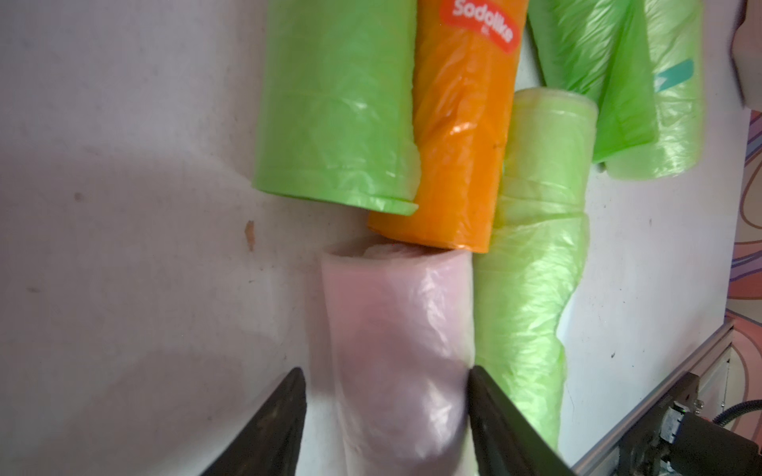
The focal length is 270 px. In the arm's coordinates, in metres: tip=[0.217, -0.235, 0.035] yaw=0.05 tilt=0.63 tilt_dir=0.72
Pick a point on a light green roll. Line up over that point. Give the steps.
Light green roll: at (532, 288)
Where the gripper would land: (382, 384)
Offset right in the image ≈ 0.053 m
Offset up in the image ≈ 0.030 m
Image right, in the arm's axes = (cos(yaw), sin(yaw)) = (cos(0.05), sin(0.05)) = (0.999, 0.050)
Image up, in the arm's axes = (-sin(yaw), cos(yaw)) = (-0.050, 0.999)
Move = offset right × image right + offset up × image up = 0.053 × (0.999, 0.050) + 0.030 × (-0.050, 0.999) = (0.051, 0.033) m
New position = tip + move = (0.217, -0.235) + (0.051, 0.033) = (0.268, -0.202) m
Length of the move = √(0.051² + 0.033²) = 0.061 m
Lined up before moving (within 0.02 m)? 0.061 ≥ 0.02, so no
